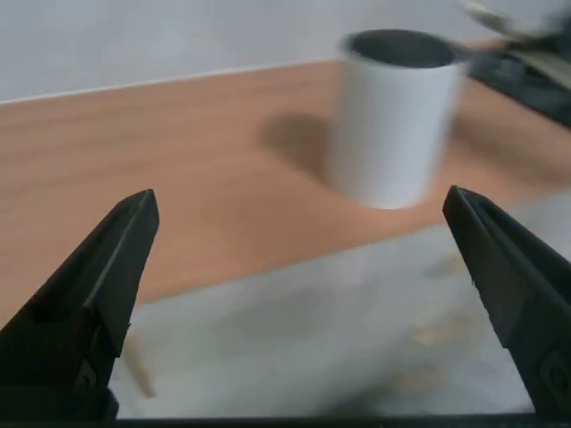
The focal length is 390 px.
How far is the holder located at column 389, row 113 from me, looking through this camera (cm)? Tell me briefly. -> Looking through the camera, the holder located at column 389, row 113 is about 45 centimeters away.
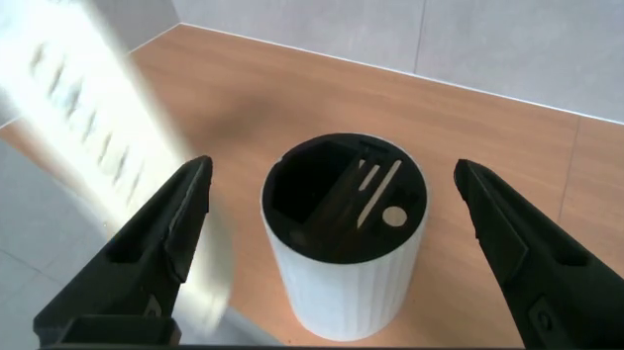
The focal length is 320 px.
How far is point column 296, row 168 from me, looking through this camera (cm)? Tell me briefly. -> Looking through the camera, point column 296, row 168 is about 32 centimeters away.
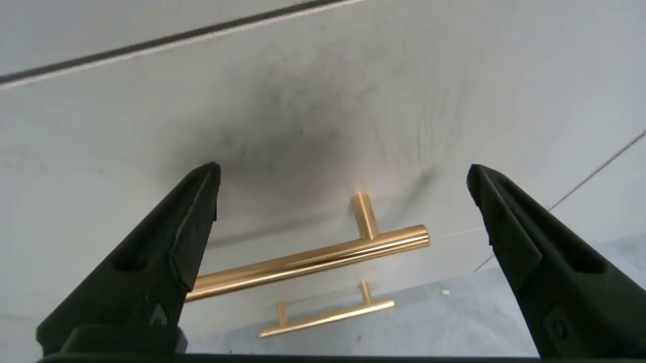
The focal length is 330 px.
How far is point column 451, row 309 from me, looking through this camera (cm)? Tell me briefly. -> Looking through the camera, point column 451, row 309 is about 57 centimeters away.
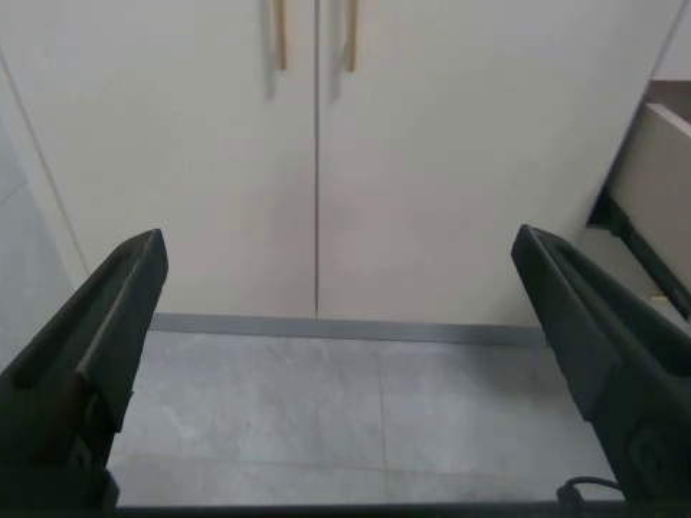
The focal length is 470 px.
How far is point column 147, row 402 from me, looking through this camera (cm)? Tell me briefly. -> Looking through the camera, point column 147, row 402 is about 90 centimeters away.
